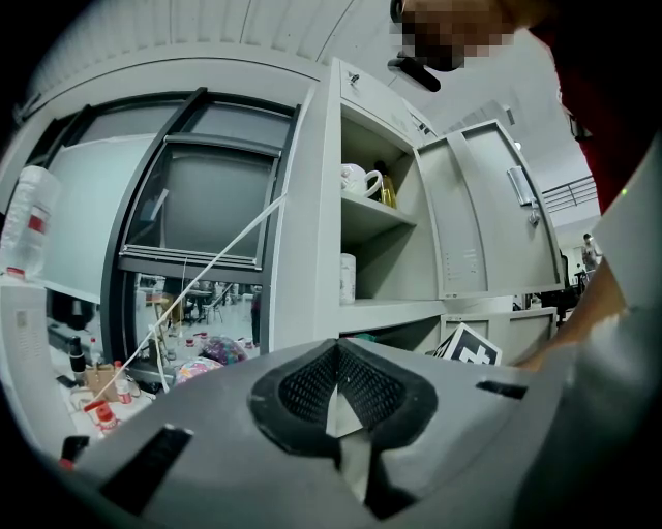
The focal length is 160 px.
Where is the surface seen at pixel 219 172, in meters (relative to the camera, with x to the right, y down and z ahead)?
(-0.757, -0.609, 0.815)

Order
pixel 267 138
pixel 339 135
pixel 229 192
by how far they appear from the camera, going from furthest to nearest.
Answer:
1. pixel 267 138
2. pixel 229 192
3. pixel 339 135

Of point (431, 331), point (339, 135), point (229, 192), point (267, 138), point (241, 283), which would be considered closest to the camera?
point (339, 135)

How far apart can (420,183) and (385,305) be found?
362mm

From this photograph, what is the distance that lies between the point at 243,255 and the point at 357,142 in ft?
2.576

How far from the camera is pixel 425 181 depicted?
0.342m

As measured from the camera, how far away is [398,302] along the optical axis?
283 millimetres

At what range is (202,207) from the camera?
0.766 meters

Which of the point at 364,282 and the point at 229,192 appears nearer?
the point at 364,282

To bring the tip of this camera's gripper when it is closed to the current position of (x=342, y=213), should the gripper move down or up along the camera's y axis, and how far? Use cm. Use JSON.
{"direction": "up", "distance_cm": 16.7}

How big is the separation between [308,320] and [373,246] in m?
0.414

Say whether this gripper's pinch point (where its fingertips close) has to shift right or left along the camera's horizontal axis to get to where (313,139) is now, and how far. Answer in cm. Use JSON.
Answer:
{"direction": "left", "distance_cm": 5.0}

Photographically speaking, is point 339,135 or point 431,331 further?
point 431,331

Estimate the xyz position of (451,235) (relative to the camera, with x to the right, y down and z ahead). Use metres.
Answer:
(0.264, -0.063, 0.297)

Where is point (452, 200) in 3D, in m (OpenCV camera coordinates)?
(0.278, -0.145, 0.298)

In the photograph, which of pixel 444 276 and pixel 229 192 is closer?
pixel 444 276

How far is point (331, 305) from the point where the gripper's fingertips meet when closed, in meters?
0.065

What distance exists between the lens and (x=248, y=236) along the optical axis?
0.844m

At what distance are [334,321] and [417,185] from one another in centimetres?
42.5

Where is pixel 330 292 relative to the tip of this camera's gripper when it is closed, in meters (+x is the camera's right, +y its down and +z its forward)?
(-0.011, -0.019, 0.066)

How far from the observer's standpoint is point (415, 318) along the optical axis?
23.9 cm

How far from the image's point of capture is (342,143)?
1.218ft

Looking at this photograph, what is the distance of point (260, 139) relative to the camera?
3.390 ft

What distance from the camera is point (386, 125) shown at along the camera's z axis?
317 millimetres

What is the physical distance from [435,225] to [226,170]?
1209 millimetres

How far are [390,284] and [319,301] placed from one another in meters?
0.337

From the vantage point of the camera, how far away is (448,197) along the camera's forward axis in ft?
1.001
